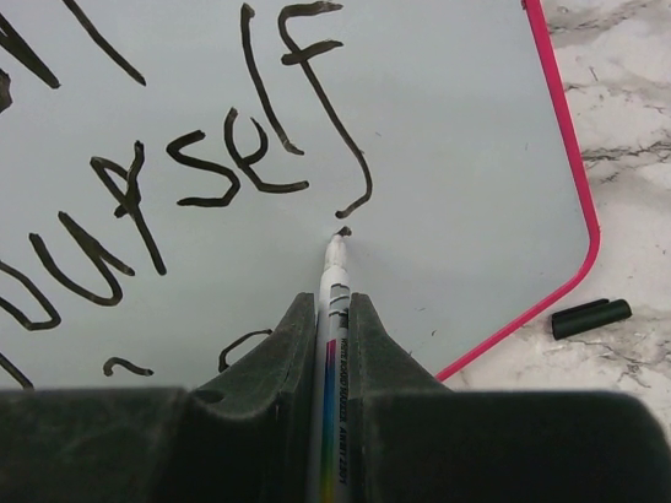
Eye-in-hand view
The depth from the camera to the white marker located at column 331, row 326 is 131 millimetres.
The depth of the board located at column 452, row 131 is 181 millimetres.
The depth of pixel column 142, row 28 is 140 millimetres.
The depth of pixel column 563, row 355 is 256 millimetres.
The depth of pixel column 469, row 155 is 189 millimetres.
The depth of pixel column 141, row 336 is 186 millimetres.
